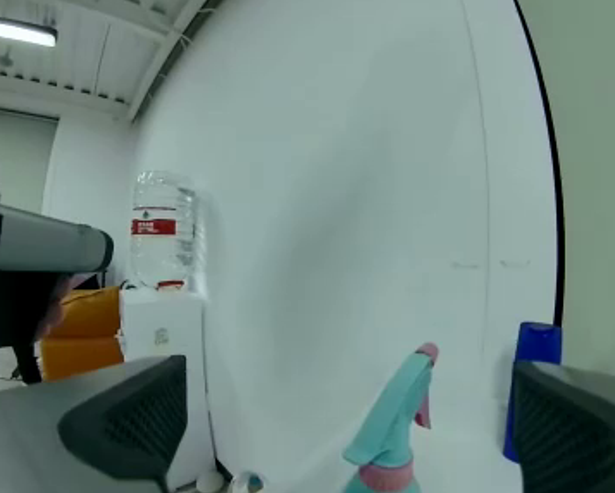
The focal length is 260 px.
camera to the spot at x=552, y=90 distance pls
It's about 254mm away.
Find the depth of the spot at x=326, y=47.
Maybe 577mm.
How far back from the lens is the spot at x=531, y=69?
The camera is 255mm from the spot at x=531, y=69.
Tell me the distance between the camera and the spot at x=202, y=171.
Somewhere near 1067mm.
the depth at the spot at x=357, y=345?
473mm.
What is the distance between the spot at x=243, y=288 and the spot at x=202, y=171, measured point to point?
593mm or so.
Range to the spot at x=291, y=23?
I'd estimate 705mm.
